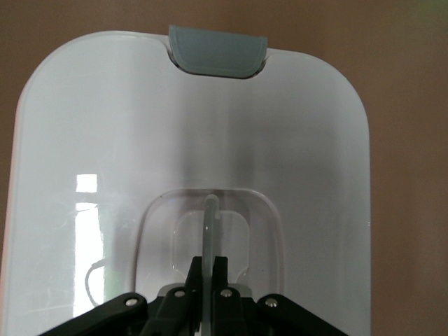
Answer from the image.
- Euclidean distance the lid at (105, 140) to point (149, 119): 3.2 centimetres
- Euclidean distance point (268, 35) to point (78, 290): 35.0 centimetres
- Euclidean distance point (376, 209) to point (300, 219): 24.0 centimetres
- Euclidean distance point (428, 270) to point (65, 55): 49.3 centimetres
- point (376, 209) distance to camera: 37.3 centimetres
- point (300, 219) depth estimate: 19.1 centimetres
